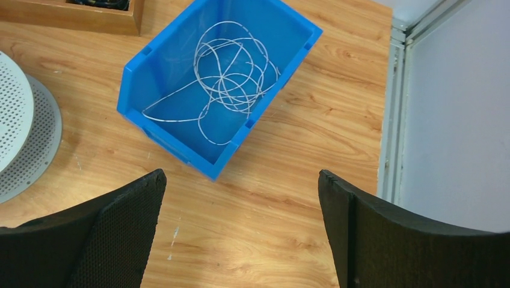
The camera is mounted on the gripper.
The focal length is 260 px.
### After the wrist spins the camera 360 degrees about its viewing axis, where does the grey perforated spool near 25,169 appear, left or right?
left

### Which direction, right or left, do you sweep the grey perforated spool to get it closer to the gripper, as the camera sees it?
right

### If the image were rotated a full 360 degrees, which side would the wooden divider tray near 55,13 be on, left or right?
left

